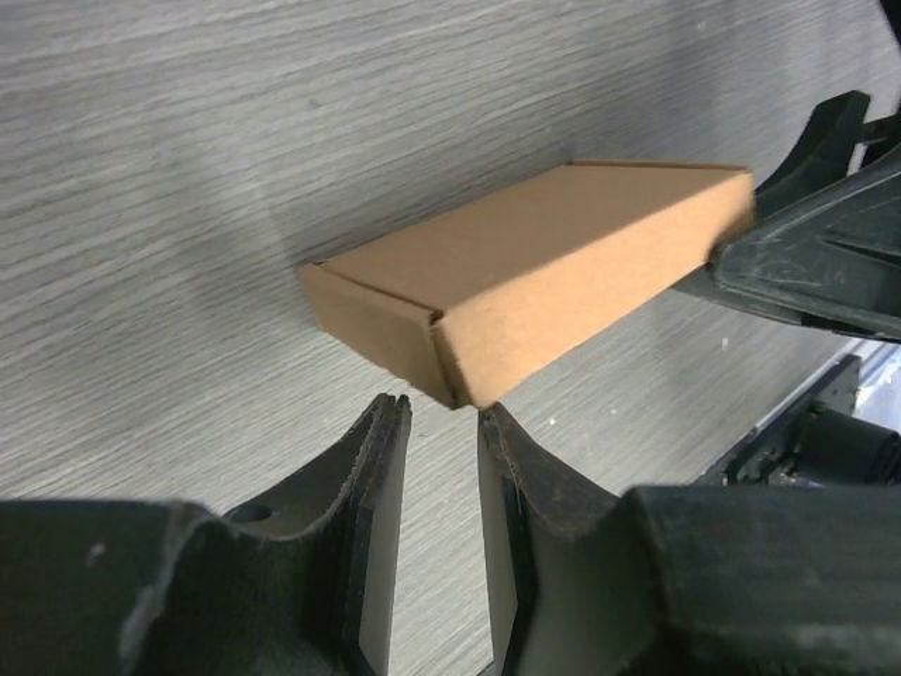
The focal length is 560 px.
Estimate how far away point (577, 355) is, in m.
0.286
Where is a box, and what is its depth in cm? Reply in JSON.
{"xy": [465, 302], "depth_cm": 13.3}
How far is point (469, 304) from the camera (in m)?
0.133
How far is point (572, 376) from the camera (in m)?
0.287
